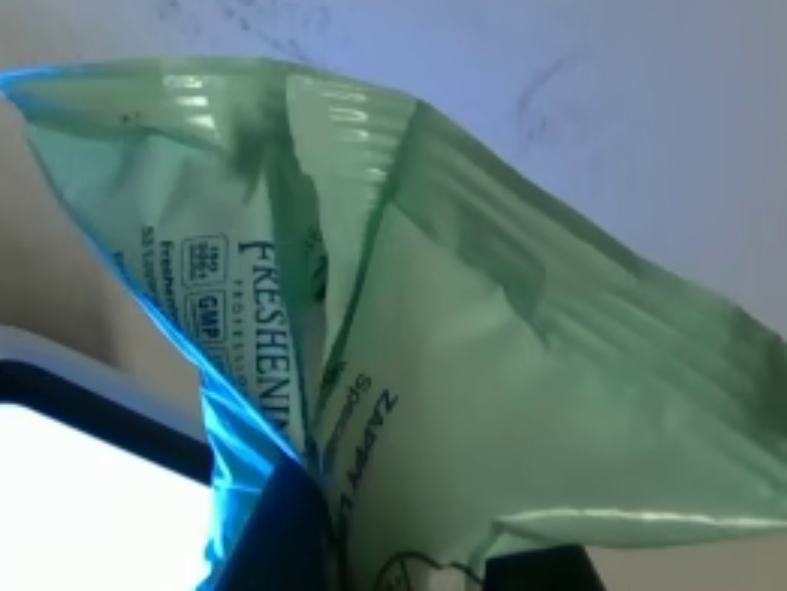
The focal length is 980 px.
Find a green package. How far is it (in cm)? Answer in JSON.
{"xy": [526, 399], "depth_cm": 7.8}
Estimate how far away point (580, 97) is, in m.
0.190
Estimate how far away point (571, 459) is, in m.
0.077
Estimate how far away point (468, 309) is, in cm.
8.0
